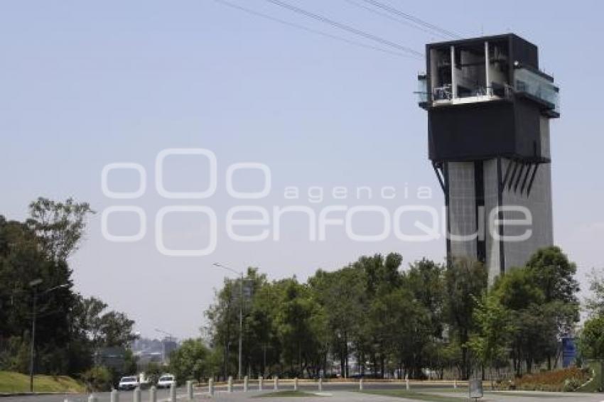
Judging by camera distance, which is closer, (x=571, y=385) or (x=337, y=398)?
(x=337, y=398)

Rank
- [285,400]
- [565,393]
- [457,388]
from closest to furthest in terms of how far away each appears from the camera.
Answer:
[285,400]
[565,393]
[457,388]

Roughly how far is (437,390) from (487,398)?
12179 mm

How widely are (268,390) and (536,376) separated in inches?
670

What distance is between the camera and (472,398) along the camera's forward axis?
43.0 meters

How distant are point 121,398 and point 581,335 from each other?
97.6 feet

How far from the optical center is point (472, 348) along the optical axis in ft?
218

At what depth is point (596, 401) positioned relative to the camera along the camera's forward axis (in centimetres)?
4191

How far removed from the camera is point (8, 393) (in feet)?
213

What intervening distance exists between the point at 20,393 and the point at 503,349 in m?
31.9

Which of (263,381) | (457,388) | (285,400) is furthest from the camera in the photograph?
(263,381)

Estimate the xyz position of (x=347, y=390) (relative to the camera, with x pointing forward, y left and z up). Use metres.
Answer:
(58.94, -2.71, -11.38)

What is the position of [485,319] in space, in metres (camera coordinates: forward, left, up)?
(62.19, -11.65, -7.51)

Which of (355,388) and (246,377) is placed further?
(355,388)

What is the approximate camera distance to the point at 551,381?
5850cm

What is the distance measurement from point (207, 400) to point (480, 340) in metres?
24.3

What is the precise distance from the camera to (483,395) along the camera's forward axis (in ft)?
157

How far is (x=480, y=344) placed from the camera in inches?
2468

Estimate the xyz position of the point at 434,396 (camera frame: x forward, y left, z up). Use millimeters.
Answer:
(47812, -6463, -9548)

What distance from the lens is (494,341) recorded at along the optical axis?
61875mm

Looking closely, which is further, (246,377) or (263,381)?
(263,381)

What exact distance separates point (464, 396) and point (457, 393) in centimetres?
407

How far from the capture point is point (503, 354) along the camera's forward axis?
66.5 metres
